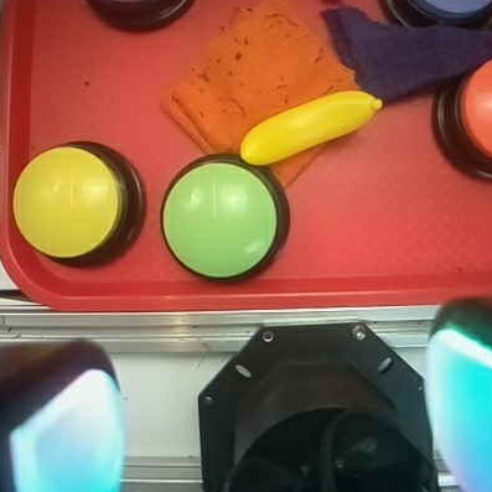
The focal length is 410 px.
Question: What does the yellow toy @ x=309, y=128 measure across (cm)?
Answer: Close to 2.7 cm.

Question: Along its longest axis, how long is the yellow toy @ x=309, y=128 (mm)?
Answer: My estimate is 89 mm.

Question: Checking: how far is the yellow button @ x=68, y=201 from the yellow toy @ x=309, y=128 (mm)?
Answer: ~154 mm

